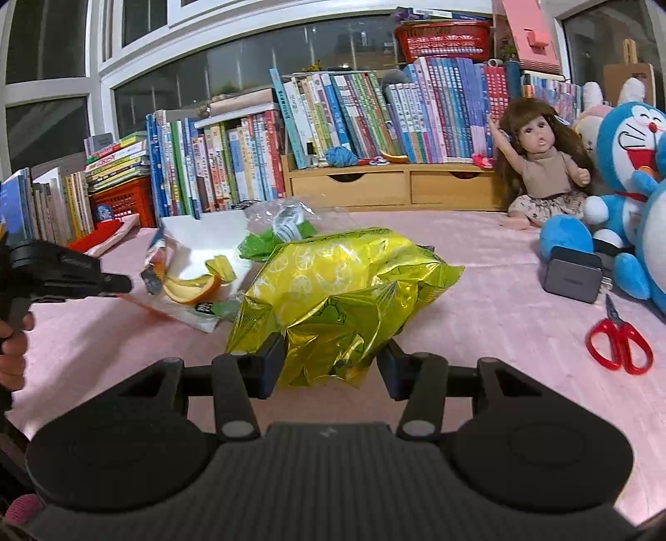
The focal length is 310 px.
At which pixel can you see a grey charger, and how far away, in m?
[572, 274], 0.249 m

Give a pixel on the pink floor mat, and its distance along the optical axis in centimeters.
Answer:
(500, 308), 26.3 centimeters

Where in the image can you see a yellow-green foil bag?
[334,283]

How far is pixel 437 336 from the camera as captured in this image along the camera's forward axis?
24.3 cm

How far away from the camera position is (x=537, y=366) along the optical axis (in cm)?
18.8

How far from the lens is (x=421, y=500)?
0.037 meters

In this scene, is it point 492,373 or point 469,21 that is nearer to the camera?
point 492,373

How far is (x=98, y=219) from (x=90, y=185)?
105mm

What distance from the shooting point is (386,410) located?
0.182 metres

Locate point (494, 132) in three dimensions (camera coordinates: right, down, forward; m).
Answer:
(0.298, -0.236, 0.461)

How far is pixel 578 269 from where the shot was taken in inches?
9.60

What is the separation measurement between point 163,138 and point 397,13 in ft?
1.995

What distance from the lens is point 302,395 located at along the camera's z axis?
200 mm

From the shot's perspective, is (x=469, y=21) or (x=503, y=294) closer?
(x=503, y=294)

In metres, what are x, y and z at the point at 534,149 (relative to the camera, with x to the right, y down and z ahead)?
(0.354, -0.199, 0.419)

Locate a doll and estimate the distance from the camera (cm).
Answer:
(542, 167), 42.6 cm

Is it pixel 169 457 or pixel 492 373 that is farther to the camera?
pixel 492 373

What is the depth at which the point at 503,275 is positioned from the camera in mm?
315

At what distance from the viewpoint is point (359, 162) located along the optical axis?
626mm

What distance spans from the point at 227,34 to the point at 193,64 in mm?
201

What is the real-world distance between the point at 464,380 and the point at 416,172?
0.575 meters
